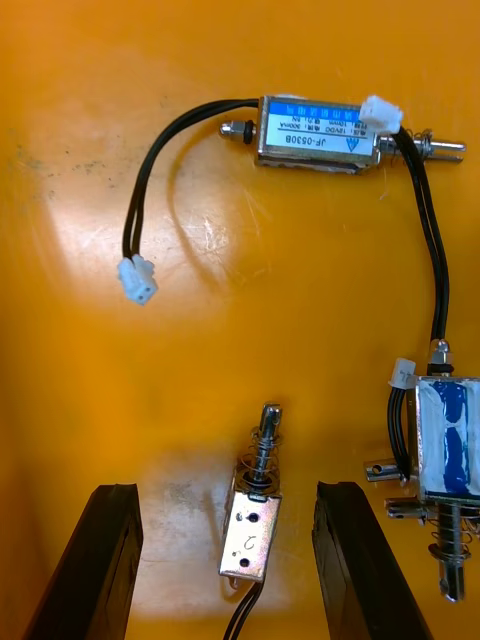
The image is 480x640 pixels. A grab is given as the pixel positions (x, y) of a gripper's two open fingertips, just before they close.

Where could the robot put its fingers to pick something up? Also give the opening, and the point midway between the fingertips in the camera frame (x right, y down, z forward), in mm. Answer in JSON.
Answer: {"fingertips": [[197, 465], [316, 488]], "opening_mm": 37, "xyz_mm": [8, 51, 120]}

